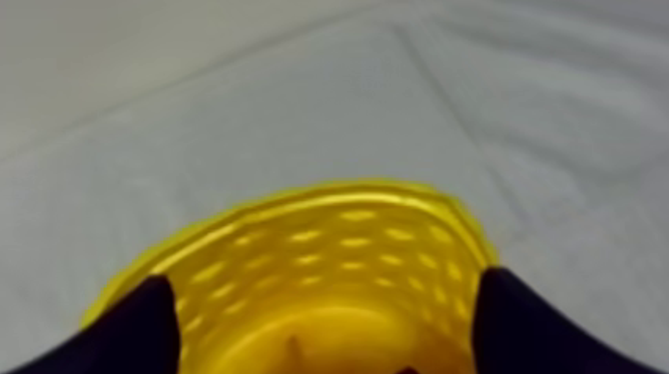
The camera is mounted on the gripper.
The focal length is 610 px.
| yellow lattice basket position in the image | <277, 250> |
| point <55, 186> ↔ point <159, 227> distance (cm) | 9.3 |
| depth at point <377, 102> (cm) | 40.8 |
